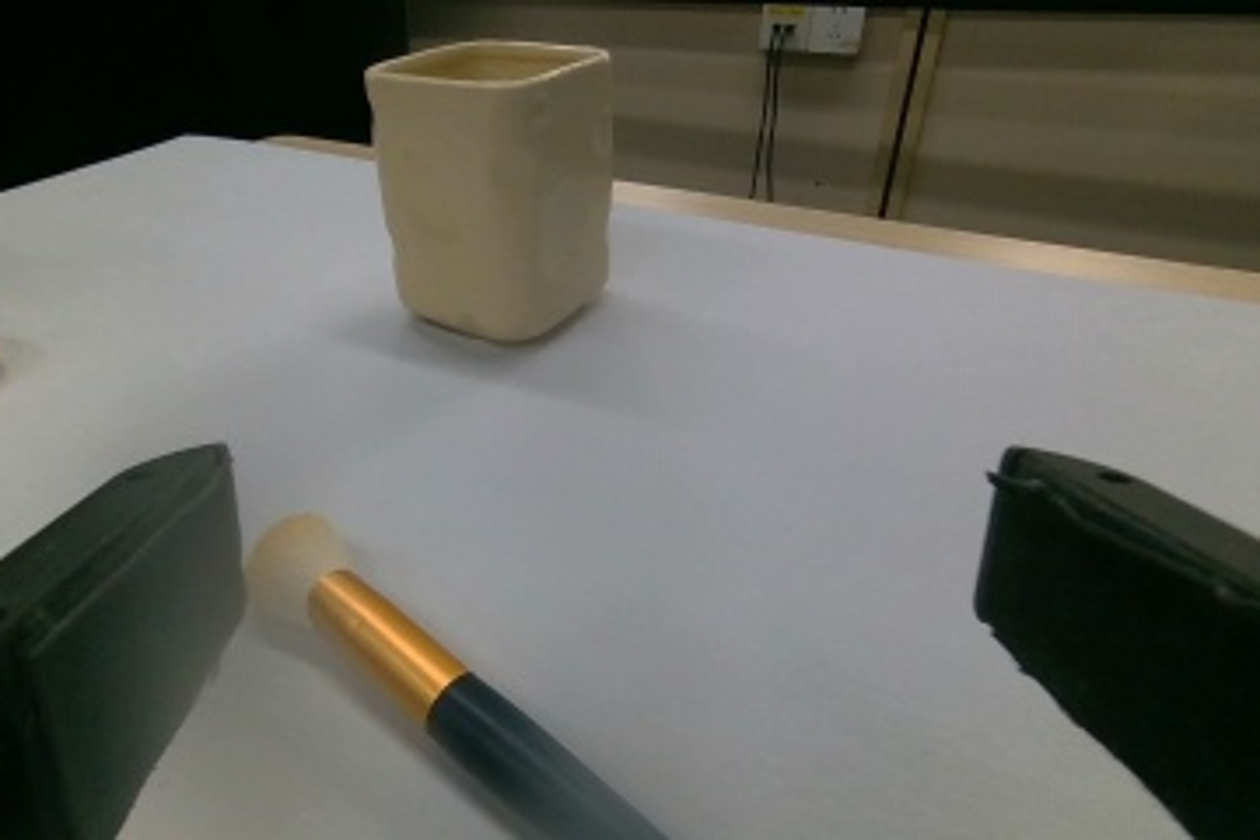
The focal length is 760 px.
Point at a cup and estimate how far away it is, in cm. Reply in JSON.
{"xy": [491, 106], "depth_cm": 26.7}
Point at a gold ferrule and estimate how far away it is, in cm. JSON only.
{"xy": [397, 652], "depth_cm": 17.7}
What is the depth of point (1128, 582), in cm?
7.1
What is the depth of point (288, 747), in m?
0.178
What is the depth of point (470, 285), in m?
0.314
